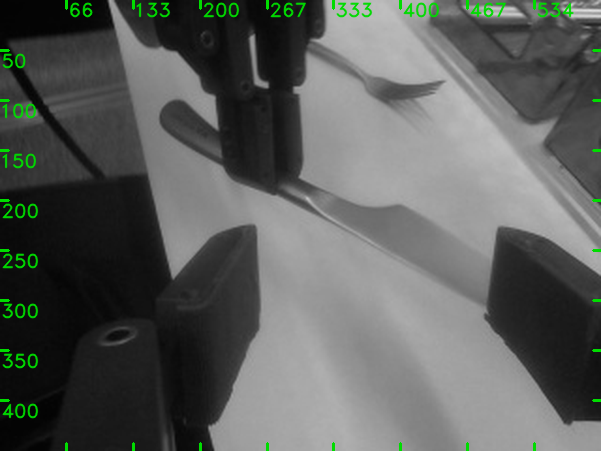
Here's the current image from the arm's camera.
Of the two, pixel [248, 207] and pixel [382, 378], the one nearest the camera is pixel [382, 378].
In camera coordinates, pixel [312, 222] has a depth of ten inches.
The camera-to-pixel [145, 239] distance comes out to fourteen inches.
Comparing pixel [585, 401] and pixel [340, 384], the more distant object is pixel [340, 384].
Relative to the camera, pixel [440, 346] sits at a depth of eight inches.
